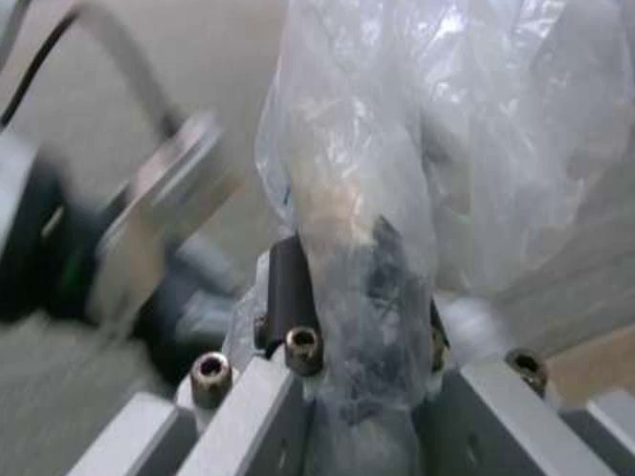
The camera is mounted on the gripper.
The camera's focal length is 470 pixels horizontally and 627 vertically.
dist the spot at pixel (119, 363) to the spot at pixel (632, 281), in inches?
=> 33 inches
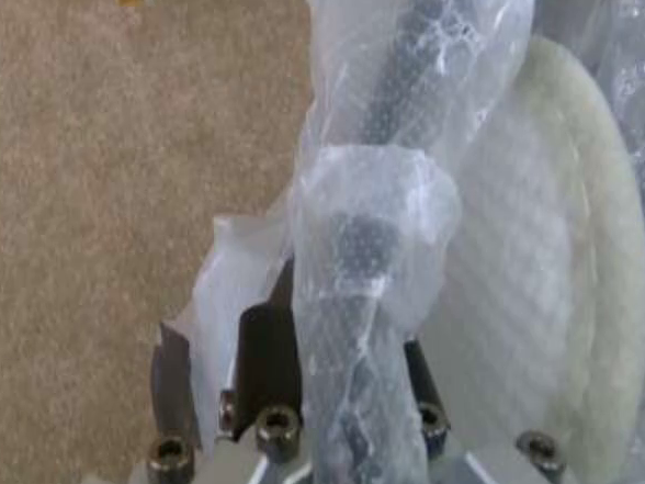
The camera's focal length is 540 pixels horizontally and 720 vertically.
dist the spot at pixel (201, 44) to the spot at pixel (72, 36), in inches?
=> 5 inches
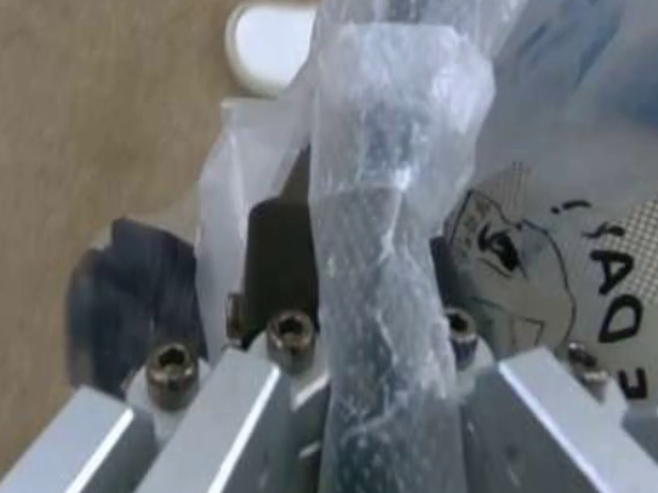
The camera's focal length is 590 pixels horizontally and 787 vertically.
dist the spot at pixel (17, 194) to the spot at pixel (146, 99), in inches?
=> 5 inches
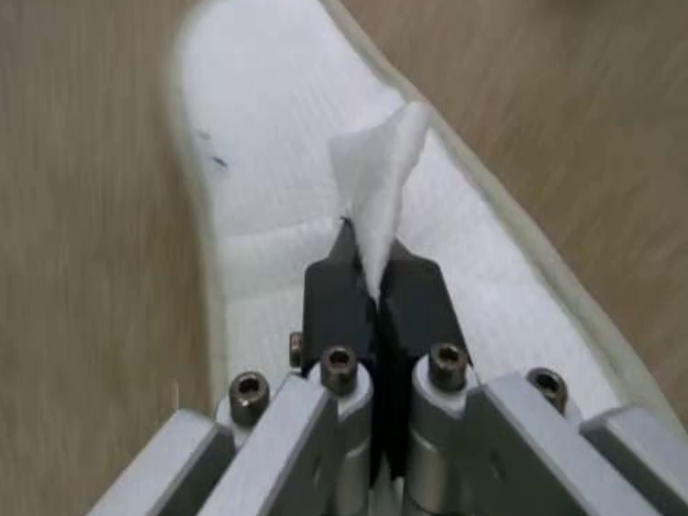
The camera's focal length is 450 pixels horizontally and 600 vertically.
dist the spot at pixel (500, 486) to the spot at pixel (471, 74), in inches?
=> 6 inches
